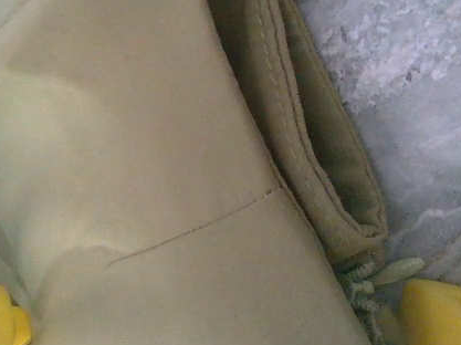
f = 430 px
Q: My hand camera: how far up or down to the khaki skirt at (123, 150) from my aim? I need it in mm.
A: 3 millimeters up
Q: Estimate the left/right move needed to align the gripper with the khaki skirt at (123, 150). I need it in mm.
A: 28 millimeters to the left
